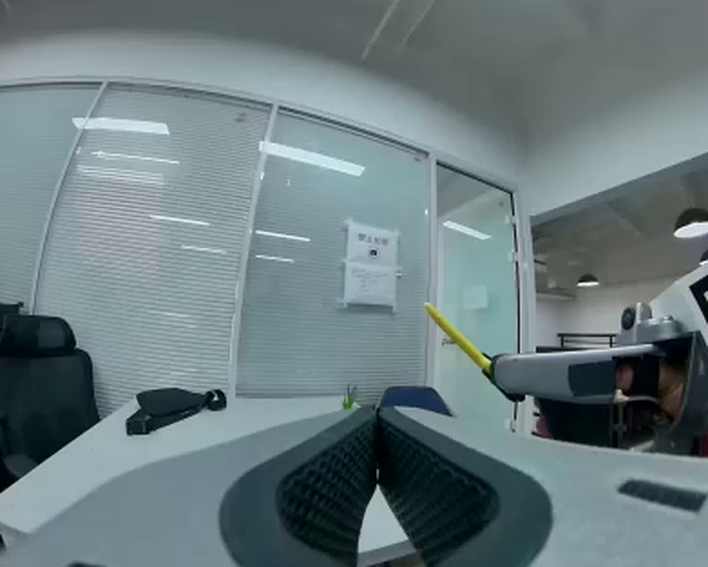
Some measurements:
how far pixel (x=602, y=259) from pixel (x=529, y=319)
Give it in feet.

Just about 13.9 ft.

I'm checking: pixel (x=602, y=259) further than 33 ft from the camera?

No

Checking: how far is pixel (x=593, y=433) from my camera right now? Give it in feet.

Roughly 0.5 ft.

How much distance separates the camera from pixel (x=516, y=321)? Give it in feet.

The camera is 6.4 ft from pixel (x=516, y=321).

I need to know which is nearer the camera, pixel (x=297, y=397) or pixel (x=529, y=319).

pixel (x=297, y=397)

